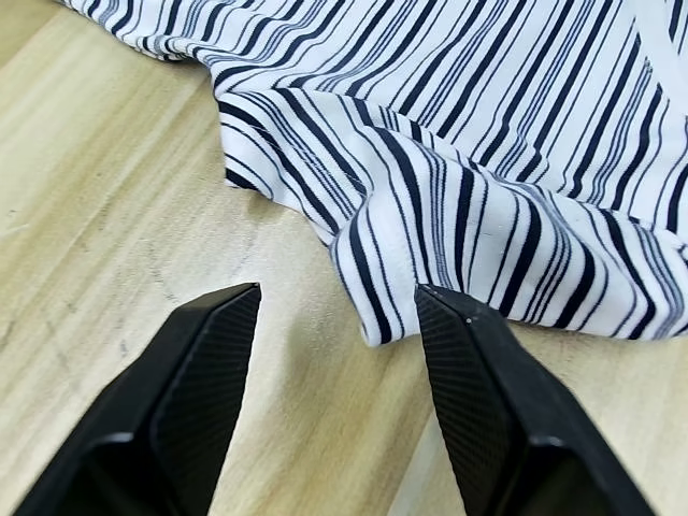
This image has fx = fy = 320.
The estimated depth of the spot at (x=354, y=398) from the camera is 11.4 centimeters.
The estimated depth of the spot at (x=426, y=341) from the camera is 9.8 centimeters.
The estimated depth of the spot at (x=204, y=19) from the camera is 15.8 centimeters.
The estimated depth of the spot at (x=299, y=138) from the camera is 13.4 centimeters.
